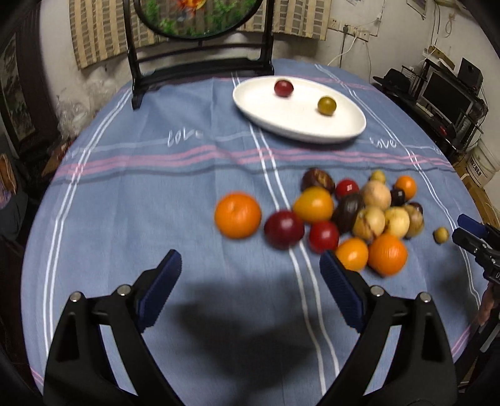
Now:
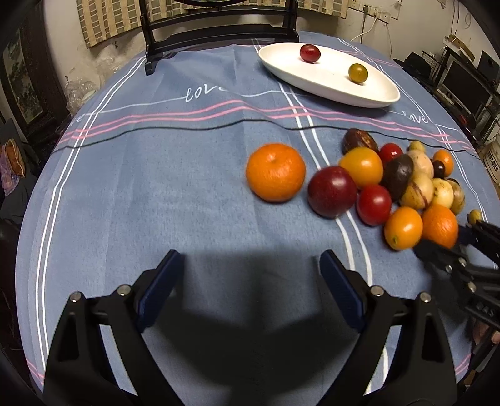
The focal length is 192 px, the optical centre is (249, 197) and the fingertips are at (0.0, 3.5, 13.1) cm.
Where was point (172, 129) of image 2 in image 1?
[156, 173]
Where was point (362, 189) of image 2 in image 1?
[312, 225]
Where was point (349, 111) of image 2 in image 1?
[314, 147]
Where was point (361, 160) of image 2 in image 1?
[313, 201]
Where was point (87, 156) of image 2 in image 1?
[84, 192]
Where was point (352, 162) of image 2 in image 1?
[305, 203]
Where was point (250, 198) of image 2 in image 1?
[219, 236]
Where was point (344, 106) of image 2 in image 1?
[308, 144]
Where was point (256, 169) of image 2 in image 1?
[221, 215]
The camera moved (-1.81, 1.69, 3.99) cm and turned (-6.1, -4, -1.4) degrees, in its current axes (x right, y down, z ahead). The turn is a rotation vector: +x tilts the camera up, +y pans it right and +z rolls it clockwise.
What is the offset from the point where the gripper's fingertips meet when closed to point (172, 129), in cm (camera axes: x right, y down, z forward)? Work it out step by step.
Match in image 1: (156, 173)
Lens distortion: too large to triangulate
Depth by eye ≈ 19.1 cm
Right of the camera ≈ -8.5 cm
Down from the camera ≈ -7.6 cm
Offset = (right, down, depth) - fingertips = (-8.5, -7.6, 19.1) - (0.0, 3.5, 13.1) = (-8.5, -11.1, 6.0) cm
Between the fingers? no
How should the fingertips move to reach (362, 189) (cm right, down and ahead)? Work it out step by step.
Match in image 1: (312, 225)
Lens distortion: too large to triangulate
Depth by eye ≈ 14.3 cm
Right of the camera ≈ 9.5 cm
Down from the camera ≈ -0.7 cm
Offset = (right, down, depth) - fingertips = (9.5, -0.7, 14.3) - (0.0, 3.5, 13.1) = (9.5, -4.2, 1.2) cm
Between the fingers? no
